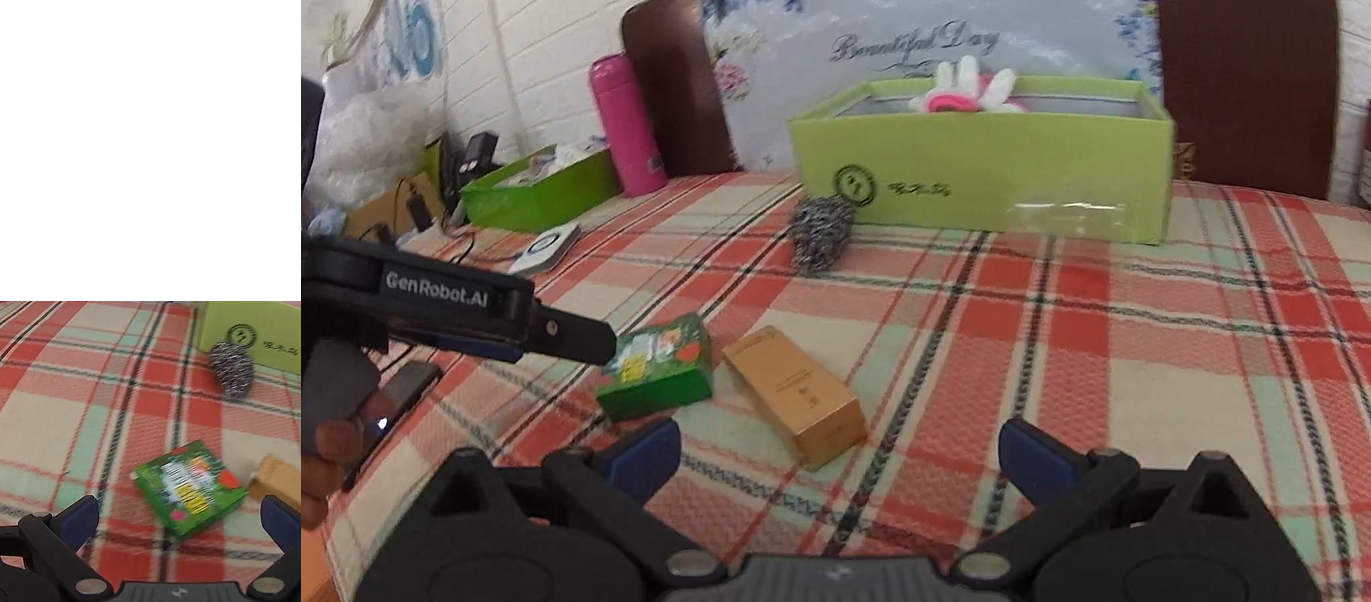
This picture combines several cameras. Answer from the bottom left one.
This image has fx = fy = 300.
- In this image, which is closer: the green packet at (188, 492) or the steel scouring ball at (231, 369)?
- The green packet
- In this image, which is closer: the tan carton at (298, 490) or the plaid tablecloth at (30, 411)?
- The tan carton
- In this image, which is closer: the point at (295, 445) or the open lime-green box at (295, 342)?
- The point at (295, 445)
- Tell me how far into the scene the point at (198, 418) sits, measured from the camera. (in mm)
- 276 mm
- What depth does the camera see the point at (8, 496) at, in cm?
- 20.5 cm
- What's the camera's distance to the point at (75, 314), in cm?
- 37.7 cm
